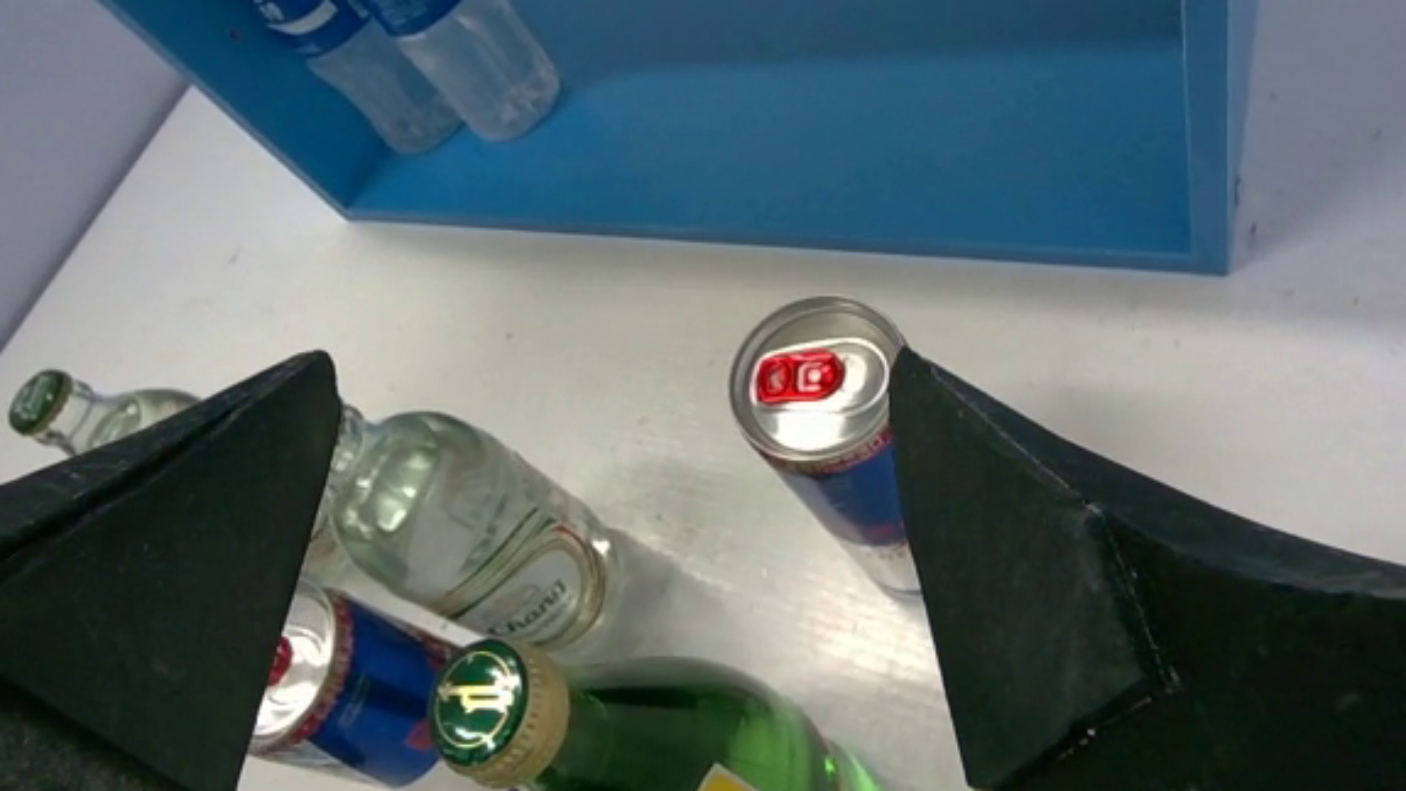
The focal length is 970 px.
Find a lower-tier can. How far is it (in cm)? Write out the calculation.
Pixel: (346, 699)
Endpoints: (382, 785), (418, 635)
Apparent size = sqrt((418 - 382)^2 + (785 - 635)^2) = 154 px
Actual size: about 4.9 cm
Depth = focal length * actual size / apparent size = 970 * 4.9 / 154 = 30.9 cm
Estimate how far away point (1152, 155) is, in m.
0.395
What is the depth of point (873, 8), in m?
0.519
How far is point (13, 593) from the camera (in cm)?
7.6
